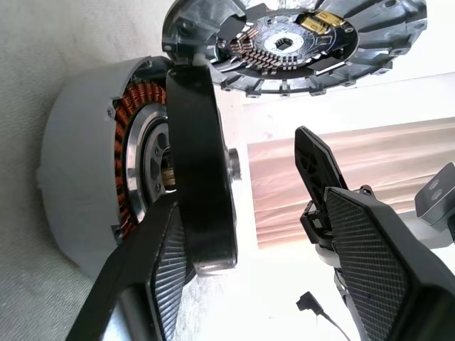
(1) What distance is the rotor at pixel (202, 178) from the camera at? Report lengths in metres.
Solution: 0.08 metres
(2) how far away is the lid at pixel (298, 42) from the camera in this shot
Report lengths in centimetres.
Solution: 11 centimetres
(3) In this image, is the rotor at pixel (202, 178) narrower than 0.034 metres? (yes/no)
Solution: Yes
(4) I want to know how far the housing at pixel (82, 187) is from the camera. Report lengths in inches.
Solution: 3 inches
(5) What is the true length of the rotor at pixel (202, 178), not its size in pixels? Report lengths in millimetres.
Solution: 65 millimetres
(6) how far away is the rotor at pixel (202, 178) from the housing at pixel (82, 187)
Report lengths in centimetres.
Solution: 3 centimetres
